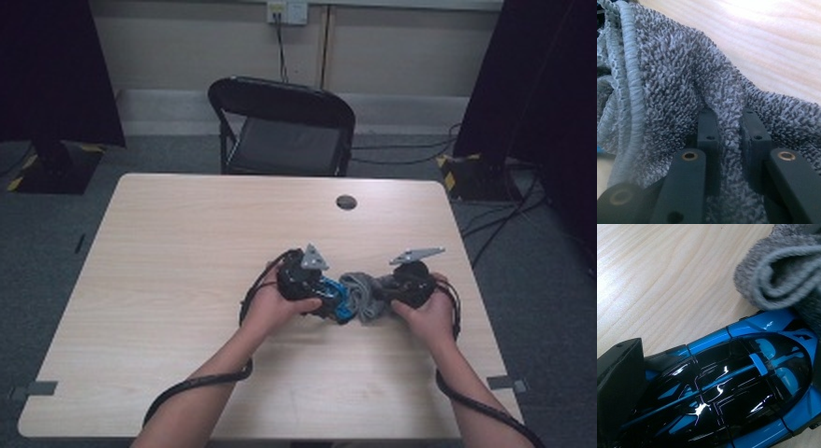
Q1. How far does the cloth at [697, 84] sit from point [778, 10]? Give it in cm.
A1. 11.2 centimetres.

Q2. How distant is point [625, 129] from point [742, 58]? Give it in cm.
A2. 9.7 centimetres.

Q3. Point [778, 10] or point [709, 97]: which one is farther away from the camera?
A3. Point [778, 10].

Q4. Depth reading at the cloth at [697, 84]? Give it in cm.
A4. 9.4 centimetres.

